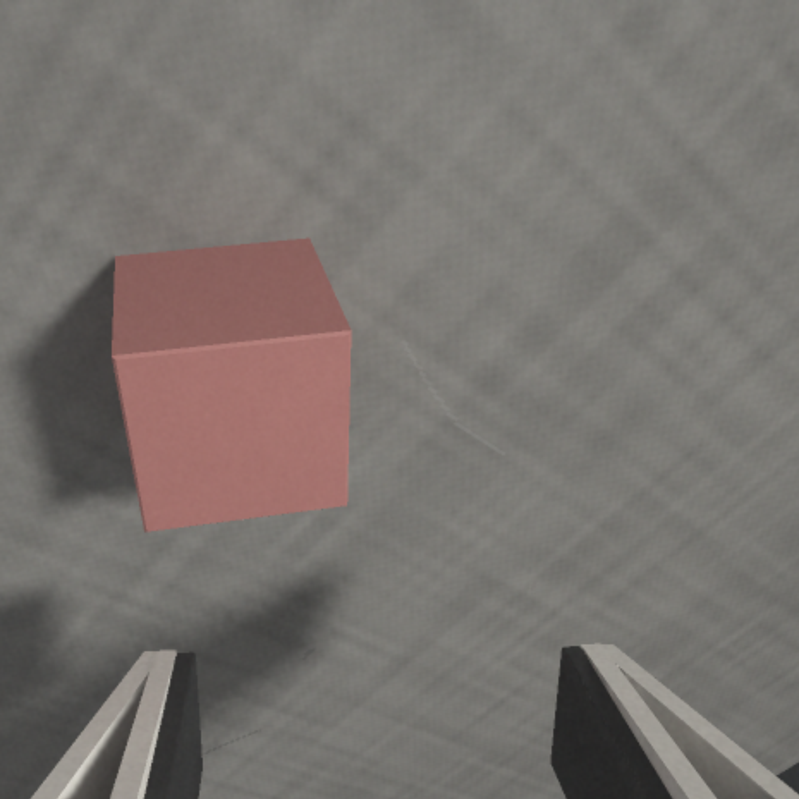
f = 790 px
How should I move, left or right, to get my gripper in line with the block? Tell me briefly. Left for the block.
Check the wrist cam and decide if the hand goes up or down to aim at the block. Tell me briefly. Up in the wrist-cam view.
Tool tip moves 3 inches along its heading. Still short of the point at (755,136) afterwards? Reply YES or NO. NO
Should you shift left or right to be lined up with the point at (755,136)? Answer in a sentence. That's right.
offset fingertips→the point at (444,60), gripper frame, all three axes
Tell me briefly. Roughly 0.3 inches right, 3.0 inches up and 0.7 inches forward.
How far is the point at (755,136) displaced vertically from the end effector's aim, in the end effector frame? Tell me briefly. Around 2.7 inches up, I think.
